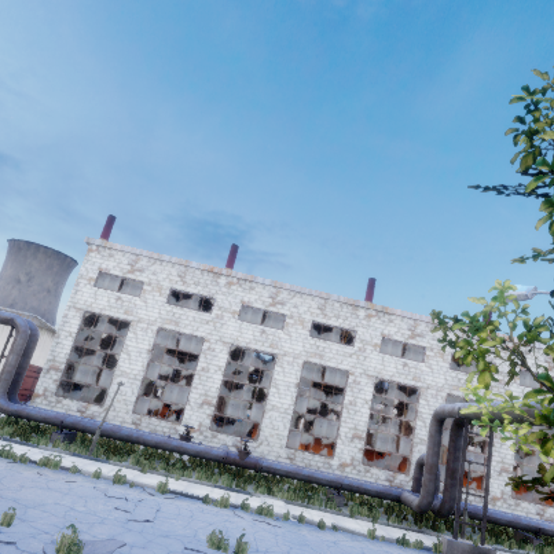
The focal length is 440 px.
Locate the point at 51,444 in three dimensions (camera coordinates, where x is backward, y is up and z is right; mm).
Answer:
(-20073, -7676, -10153)

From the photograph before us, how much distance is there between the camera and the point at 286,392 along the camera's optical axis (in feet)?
85.0

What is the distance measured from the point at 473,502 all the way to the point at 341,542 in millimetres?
14976

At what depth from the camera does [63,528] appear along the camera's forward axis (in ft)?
31.8

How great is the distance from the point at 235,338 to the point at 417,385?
11.5 metres

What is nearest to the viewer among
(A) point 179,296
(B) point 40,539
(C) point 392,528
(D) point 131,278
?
(B) point 40,539

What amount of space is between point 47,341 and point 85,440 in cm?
4556

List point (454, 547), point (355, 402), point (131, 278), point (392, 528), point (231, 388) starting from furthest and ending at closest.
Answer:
1. point (231, 388)
2. point (131, 278)
3. point (355, 402)
4. point (392, 528)
5. point (454, 547)

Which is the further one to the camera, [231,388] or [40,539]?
[231,388]

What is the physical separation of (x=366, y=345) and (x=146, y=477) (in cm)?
1489

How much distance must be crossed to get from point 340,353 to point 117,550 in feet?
62.7

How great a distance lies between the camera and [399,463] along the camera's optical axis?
91.3 feet

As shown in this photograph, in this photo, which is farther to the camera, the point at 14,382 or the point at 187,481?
the point at 14,382

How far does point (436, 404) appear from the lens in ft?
85.5

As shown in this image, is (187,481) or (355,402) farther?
(355,402)

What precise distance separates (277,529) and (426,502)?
7.82m

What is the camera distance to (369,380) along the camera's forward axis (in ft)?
86.4

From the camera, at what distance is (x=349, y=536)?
14673 millimetres

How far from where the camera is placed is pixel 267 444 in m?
25.0

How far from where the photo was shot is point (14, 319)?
2208 centimetres

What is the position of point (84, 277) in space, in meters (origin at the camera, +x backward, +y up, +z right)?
(-27.48, -0.12, -11.72)

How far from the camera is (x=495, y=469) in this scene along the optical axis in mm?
25079

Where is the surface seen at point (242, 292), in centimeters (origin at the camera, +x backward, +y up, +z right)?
(-2764, -106, -209)
